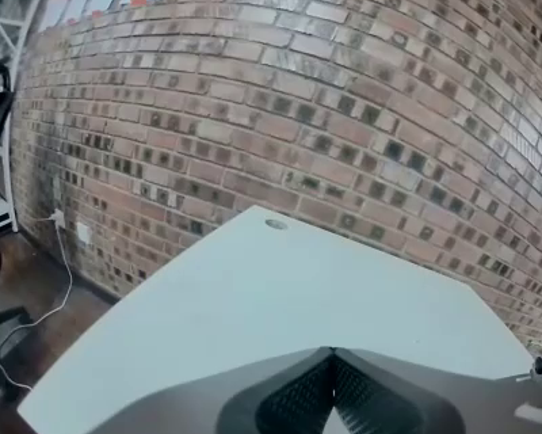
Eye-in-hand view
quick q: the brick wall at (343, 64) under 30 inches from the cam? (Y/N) Y
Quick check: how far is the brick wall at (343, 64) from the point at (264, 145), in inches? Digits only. 12.1
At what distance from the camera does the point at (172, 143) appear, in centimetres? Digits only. 65.1
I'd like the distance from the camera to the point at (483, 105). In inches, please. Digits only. 14.4
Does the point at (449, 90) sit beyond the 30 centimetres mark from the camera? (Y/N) Y
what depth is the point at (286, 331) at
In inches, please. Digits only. 8.3
